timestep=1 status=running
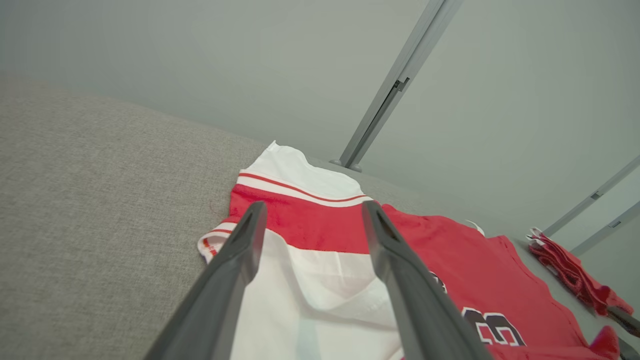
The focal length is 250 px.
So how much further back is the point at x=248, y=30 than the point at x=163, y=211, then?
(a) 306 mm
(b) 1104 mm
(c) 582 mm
(a)
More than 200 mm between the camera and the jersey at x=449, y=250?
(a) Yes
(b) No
(a)
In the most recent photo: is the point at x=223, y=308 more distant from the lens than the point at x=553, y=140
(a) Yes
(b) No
(b)
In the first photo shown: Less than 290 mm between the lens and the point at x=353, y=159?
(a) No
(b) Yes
(a)
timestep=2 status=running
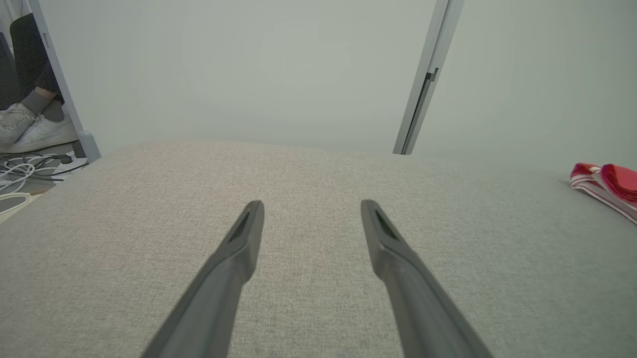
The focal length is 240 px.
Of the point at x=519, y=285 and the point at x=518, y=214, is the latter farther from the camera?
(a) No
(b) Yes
(b)
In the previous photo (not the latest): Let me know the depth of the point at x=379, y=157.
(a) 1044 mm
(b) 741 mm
(b)
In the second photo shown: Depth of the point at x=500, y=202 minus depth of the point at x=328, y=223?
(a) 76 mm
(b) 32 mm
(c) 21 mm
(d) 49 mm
(a)
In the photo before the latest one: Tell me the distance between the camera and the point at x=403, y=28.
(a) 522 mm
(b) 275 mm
(a)
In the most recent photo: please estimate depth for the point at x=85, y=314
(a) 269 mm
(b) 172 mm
(b)
